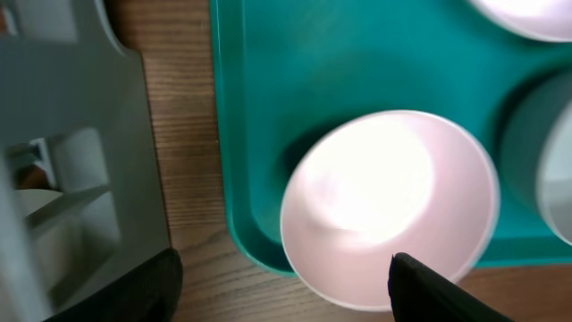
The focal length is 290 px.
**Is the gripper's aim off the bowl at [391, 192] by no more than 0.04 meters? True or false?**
False.

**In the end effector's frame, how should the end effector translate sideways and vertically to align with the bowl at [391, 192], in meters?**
right 0.069; down 0.029

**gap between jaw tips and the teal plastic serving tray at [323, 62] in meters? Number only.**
0.126

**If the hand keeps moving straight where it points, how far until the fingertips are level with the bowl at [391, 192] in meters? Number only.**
0.090

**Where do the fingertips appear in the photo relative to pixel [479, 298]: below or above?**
Above.

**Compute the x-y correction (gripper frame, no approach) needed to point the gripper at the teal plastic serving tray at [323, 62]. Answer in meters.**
right 0.022; up 0.049

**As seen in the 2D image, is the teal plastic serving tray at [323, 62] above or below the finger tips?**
Above.

